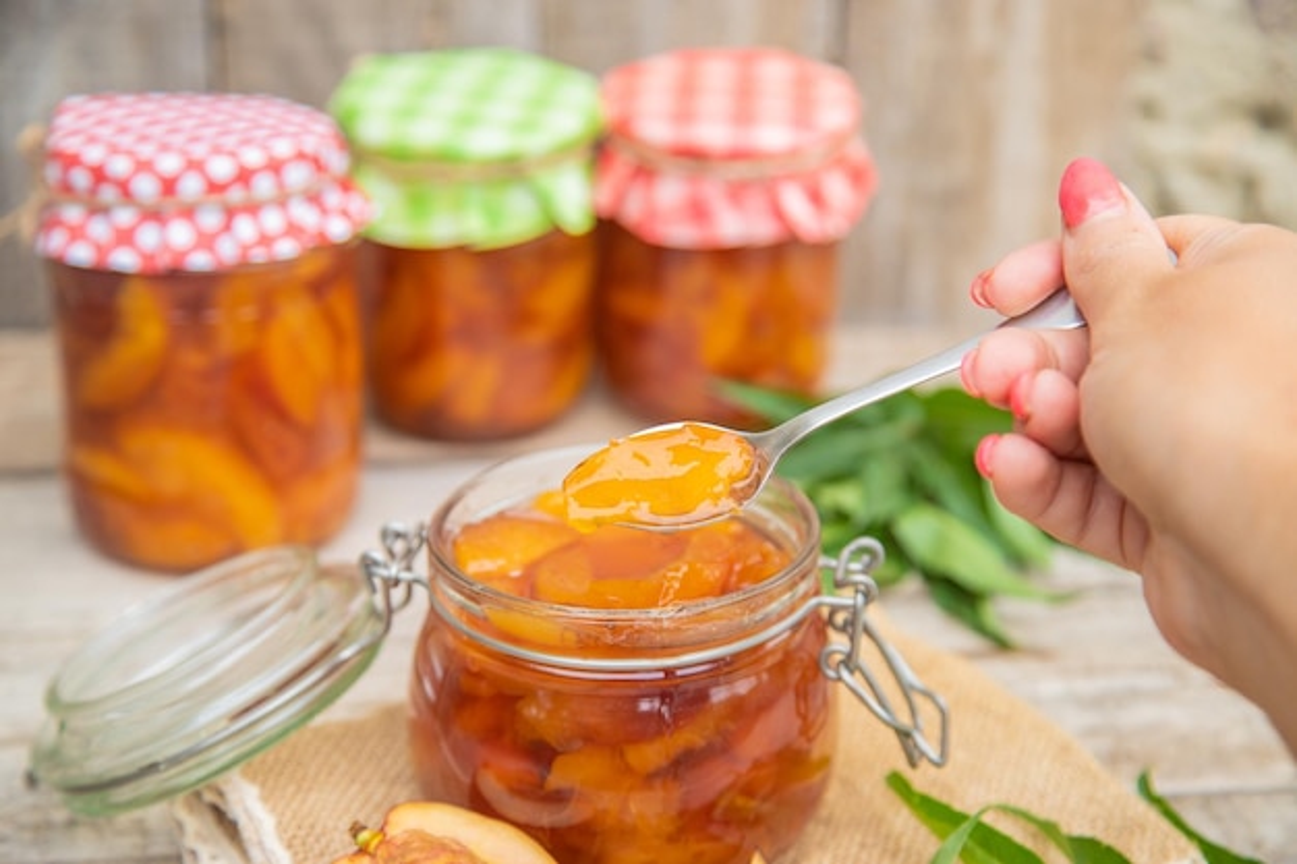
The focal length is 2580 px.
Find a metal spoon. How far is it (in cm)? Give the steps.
Location: (867, 396)
Opposite edges: (659, 525), (1070, 301)
Span in the image = sqrt((1070 - 659)^2 + (525 - 301)^2) = 468 px
Real span ≈ 10.1 cm
Depth = focal length * real span / span in the image = 2580 * 10.1 / 468 = 55.7 cm
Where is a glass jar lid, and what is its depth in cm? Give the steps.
Location: (202, 680)
Opposite edges: (36, 775), (363, 585)
Span in the image = sqrt((363 - 36)^2 + (775 - 585)^2) = 378 px
Real span ≈ 8.6 cm
Depth = focal length * real span / span in the image = 2580 * 8.6 / 378 = 58.7 cm
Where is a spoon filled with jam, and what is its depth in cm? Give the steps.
Location: (738, 458)
Opposite edges: (568, 516), (1078, 309)
Span in the image = sqrt((1078 - 568)^2 + (516 - 309)^2) = 550 px
Real span ≈ 12.0 cm
Depth = focal length * real span / span in the image = 2580 * 12.0 / 550 = 56.3 cm
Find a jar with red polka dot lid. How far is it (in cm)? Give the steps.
Location: (202, 322)
Opposite edges: (185, 94), (222, 558)
Span in the image = sqrt((222 - 185)^2 + (558 - 94)^2) = 465 px
Real span ≈ 12.9 cm
Depth = focal length * real span / span in the image = 2580 * 12.9 / 465 = 71.6 cm
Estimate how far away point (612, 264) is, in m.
0.84
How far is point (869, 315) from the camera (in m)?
0.94
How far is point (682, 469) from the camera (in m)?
0.56
